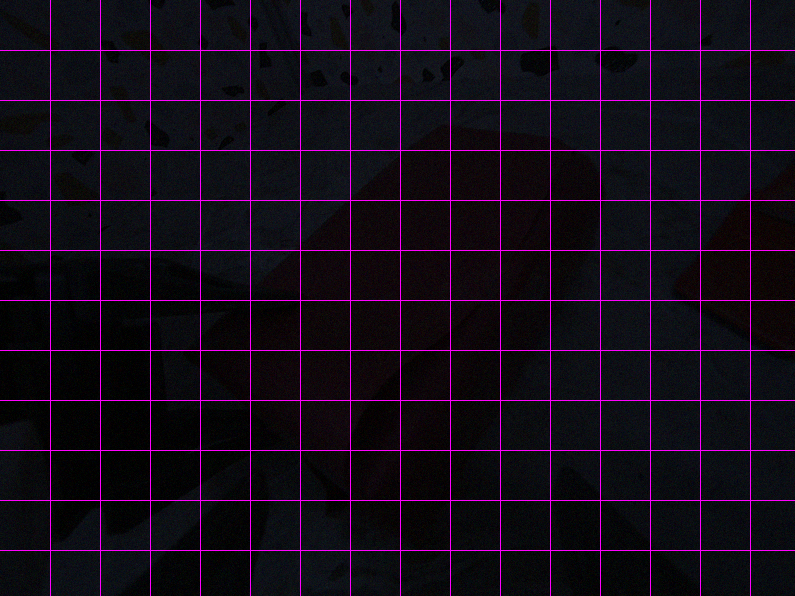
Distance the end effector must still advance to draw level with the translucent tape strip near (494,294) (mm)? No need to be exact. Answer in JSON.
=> {"answer_mm": 69}
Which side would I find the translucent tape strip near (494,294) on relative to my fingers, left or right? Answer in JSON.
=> {"answer": "right"}
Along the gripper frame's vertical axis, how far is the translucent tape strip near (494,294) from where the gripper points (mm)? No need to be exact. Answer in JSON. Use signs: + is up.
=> {"up_mm": 21}
